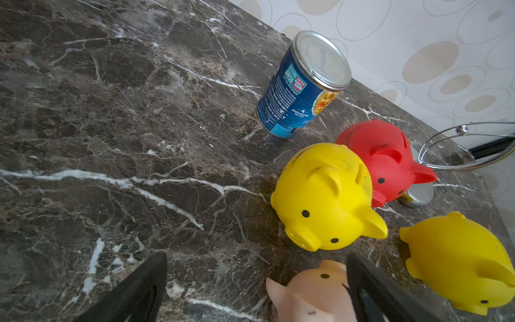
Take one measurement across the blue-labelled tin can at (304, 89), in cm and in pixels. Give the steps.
Real size: about 7.7 cm
Opposite edges: (275, 72), (329, 103)
Apparent size = sqrt((329 - 275)^2 + (103 - 72)^2) = 62 px
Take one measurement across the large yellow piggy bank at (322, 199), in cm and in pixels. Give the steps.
Real size: about 10.1 cm
Opposite edges: (278, 214), (371, 183)
Apparent size = sqrt((371 - 278)^2 + (214 - 183)^2) = 98 px
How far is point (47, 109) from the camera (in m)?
0.183
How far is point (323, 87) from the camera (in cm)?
20.3
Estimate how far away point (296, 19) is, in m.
0.424
